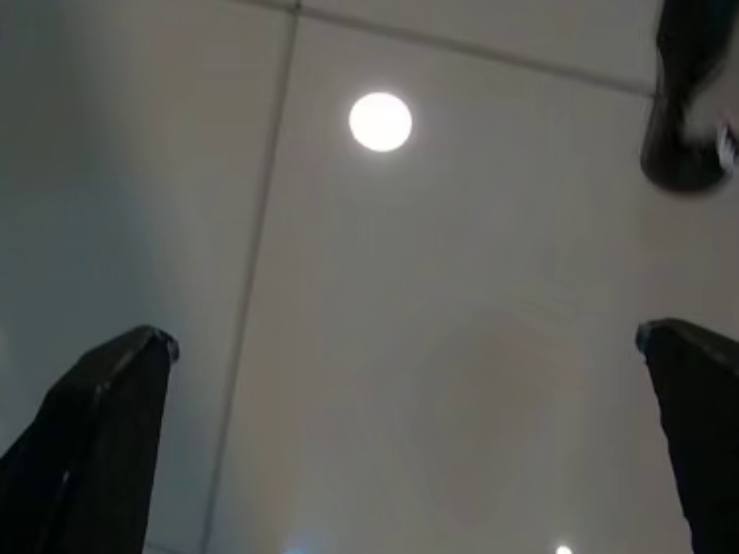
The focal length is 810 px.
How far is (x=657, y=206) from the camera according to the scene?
0.598 m

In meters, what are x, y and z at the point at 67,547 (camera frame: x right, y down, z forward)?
(-0.027, 0.025, 0.072)

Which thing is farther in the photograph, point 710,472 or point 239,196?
point 239,196

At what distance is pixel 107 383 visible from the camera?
8.6 centimetres

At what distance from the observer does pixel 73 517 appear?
2.91 inches

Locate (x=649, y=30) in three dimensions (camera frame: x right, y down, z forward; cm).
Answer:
(18.7, -16.5, 53.8)

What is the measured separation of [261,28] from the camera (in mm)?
559

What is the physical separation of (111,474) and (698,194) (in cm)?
57.4

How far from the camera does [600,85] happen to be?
561 millimetres

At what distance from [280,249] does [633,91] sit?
0.945 feet

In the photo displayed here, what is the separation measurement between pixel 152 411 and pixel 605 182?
536 mm

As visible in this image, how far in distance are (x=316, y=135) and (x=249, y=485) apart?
0.358 metres

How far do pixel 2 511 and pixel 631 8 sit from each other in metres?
0.545

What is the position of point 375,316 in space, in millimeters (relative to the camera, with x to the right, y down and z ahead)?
(4, 32, 661)

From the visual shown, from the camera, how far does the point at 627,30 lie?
1.774 ft

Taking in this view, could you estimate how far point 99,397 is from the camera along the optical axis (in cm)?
8.3

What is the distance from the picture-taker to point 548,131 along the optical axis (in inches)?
22.83

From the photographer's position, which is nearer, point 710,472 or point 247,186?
point 710,472

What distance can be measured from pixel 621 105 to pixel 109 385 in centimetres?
53.8

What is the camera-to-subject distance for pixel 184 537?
2.639ft
